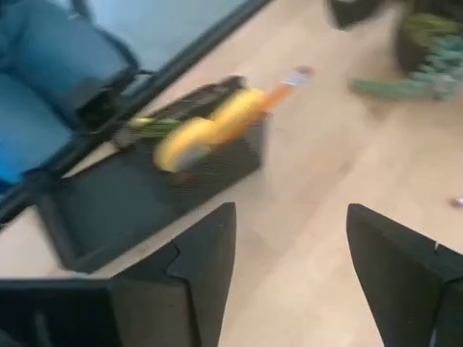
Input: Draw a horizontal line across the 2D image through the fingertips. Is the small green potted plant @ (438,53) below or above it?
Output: above
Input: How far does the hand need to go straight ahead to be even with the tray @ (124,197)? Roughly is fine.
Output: ~20 cm
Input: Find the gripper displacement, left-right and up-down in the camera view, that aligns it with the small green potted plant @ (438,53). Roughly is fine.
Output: 19 cm right, 6 cm up
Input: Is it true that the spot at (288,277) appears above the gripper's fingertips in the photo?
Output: no
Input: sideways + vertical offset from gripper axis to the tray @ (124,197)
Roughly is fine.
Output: 15 cm left, 8 cm down
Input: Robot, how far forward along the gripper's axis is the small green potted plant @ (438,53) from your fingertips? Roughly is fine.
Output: ~28 cm
